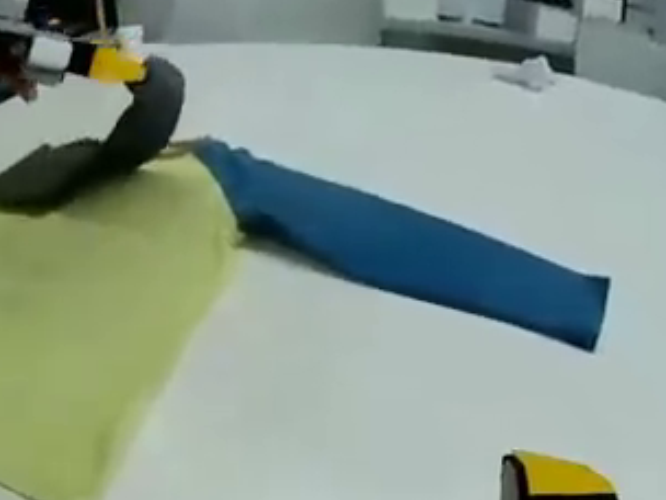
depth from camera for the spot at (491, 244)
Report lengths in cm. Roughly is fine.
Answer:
approx. 38 centimetres
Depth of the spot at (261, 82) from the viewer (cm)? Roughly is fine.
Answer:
approx. 78 centimetres
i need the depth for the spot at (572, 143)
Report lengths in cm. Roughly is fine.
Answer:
approx. 61 centimetres
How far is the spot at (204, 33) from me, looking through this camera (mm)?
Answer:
approx. 2516 millimetres
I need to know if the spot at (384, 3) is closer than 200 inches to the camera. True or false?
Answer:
true
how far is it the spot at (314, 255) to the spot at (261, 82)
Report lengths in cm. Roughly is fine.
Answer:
approx. 54 centimetres
